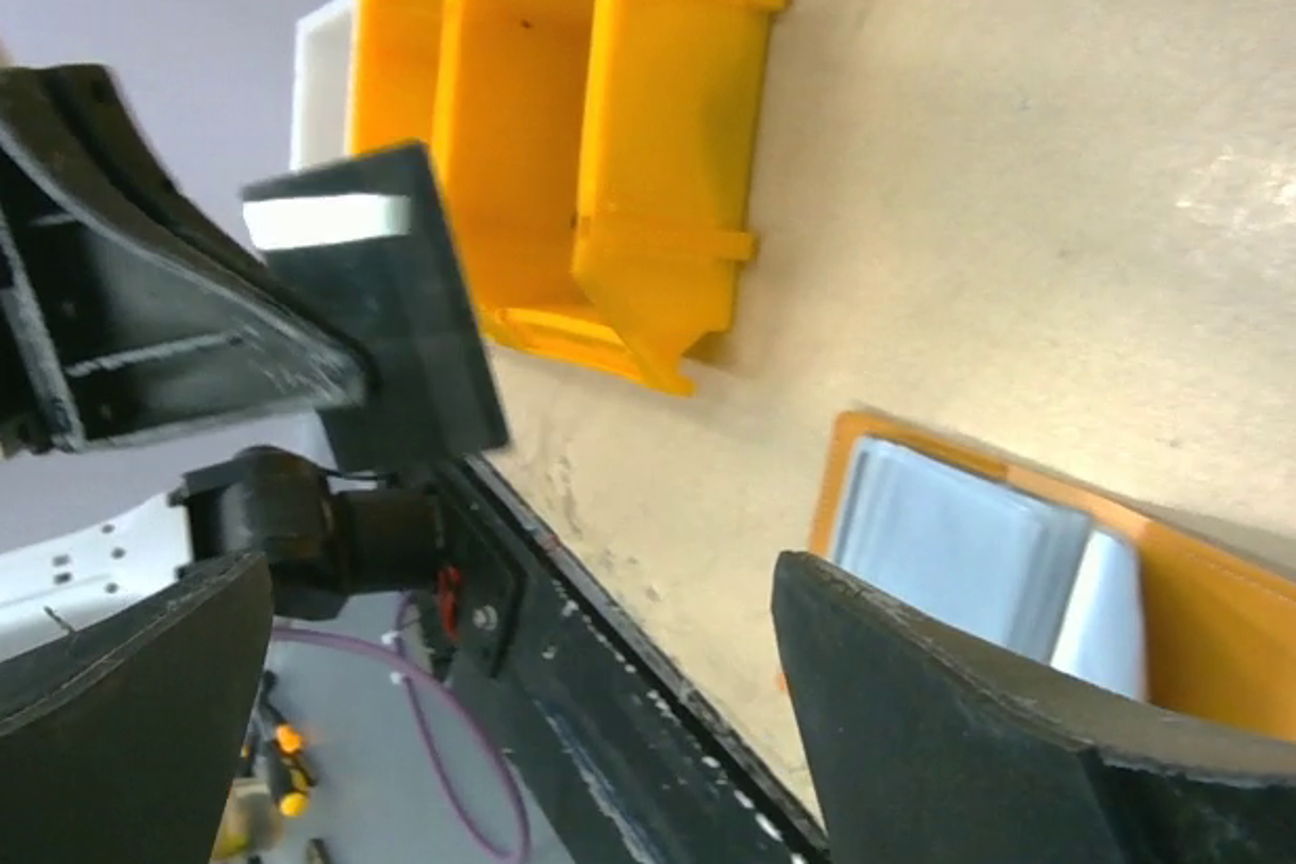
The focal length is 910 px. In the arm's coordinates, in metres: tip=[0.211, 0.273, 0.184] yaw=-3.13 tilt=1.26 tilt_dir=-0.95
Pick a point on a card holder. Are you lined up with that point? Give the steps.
Card holder: at (1267, 655)
Going straight down, the gripper lands at: (1088, 546)
Gap right in the picture ≈ 0.034 m
Gap up in the picture ≈ -0.022 m
Picture right, in the arm's axes = (cos(yaw), sin(yaw)) = (cos(-3.13), sin(-3.13)) = (-1.000, -0.012)
Picture up, in the arm's axes = (-sin(yaw), cos(yaw)) = (0.012, -1.000)
Move = gap right × picture right + gap up × picture up = 0.034 × (-1.000, -0.012) + (-0.022) × (0.012, -1.000) = (-0.034, 0.022) m
Goal = tip + move = (0.211, 0.273) + (-0.034, 0.022) = (0.177, 0.295) m
Length of the move = √((-0.034)² + 0.022²) = 0.040 m
Lined up (within 0.02 m)? 0.040 ≥ 0.02, so no
